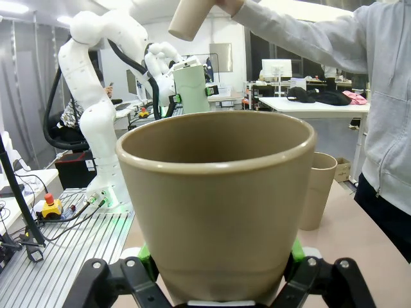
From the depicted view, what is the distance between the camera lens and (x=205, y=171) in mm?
63

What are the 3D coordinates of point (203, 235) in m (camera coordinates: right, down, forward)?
(-0.001, 0.024, 0.074)

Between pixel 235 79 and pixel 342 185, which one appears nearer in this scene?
pixel 342 185

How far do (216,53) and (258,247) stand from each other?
569.9 centimetres

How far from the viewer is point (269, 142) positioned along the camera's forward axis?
0.12 m

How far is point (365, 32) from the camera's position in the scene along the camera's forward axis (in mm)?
407

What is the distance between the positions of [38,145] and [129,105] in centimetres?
195.2

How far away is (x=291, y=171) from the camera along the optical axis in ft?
0.23

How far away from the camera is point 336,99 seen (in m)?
1.83

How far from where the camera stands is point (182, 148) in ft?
0.41

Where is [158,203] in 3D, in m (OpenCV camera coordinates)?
(-0.015, 0.013, 0.072)

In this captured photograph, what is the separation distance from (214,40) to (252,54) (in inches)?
40.15

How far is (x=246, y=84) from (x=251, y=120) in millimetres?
5572

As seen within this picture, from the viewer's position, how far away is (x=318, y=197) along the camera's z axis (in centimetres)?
43.3

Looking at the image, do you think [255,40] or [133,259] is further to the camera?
[255,40]

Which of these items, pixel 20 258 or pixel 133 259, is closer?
pixel 133 259

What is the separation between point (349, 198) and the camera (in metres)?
0.56

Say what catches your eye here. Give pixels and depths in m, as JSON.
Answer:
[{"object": "tan cup", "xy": [215, 205], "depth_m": 0.068}, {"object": "lone cup", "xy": [318, 188], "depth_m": 0.423}]
